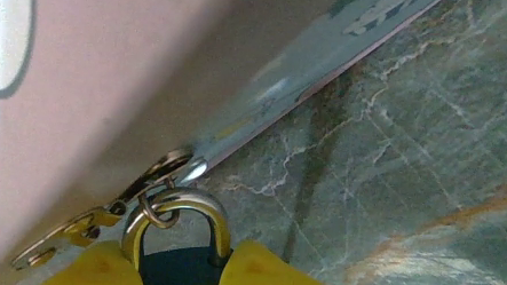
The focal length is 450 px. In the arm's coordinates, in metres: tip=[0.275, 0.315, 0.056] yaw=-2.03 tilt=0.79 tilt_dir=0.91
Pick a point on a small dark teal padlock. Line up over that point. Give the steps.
Small dark teal padlock: pixel (180, 278)
Spot straight below the gripper: (289, 205)
Error right in the picture ≈ 0.007 m (as if seen from straight overhead; perspective puts the point's pixel left of the landing spot)
Error up in the picture ≈ 0.008 m (as if seen from straight overhead; perspective puts the point's pixel below the landing spot)
Picture right, in the arm's axes = (cos(yaw), sin(yaw)) = (cos(-2.03), sin(-2.03)) = (-0.443, -0.896)
Picture up, in the arm's axes = (-sin(yaw), cos(yaw)) = (0.896, -0.443)
Move = error right · picture right + error up · picture up = 0.007 · (-0.443, -0.896) + 0.008 · (0.896, -0.443) = (0.004, -0.010) m
Target = tip + move = (0.275, 0.315) + (0.004, -0.010) = (0.279, 0.305) m
Distance to move = √(0.004² + (-0.010)²) = 0.011 m
Lined up before moving (within 0.02 m)? 0.011 < 0.02, so yes
